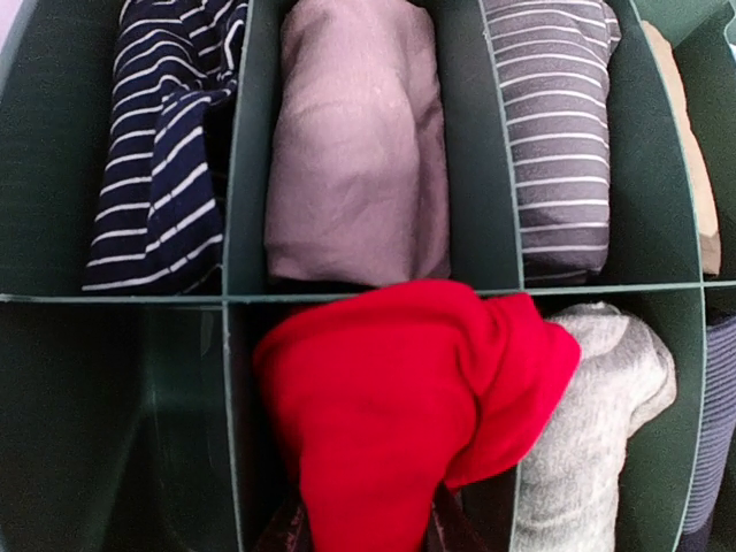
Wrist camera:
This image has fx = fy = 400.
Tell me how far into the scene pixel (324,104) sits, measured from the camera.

Around 3.9 in

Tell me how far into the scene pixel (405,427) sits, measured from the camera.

Around 2.6 in

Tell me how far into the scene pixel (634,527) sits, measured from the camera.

Around 3.6 in

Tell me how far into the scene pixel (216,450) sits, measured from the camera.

Around 5.3 in

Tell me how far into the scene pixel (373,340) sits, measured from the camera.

Around 2.8 in

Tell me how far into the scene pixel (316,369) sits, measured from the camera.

Around 2.8 in

